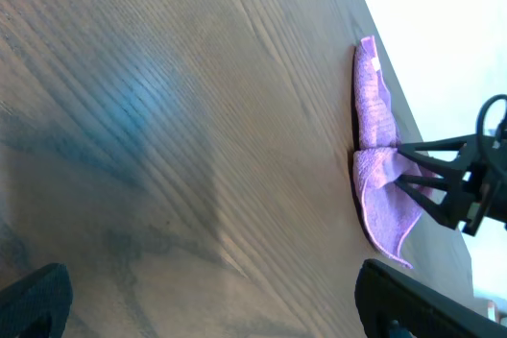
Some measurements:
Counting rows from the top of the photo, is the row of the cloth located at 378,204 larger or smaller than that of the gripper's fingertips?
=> Smaller
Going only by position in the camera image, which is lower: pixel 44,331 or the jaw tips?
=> Pixel 44,331
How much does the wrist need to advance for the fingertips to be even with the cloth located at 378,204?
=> About 277 millimeters
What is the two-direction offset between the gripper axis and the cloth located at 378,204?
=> Right 226 millimeters; down 153 millimeters
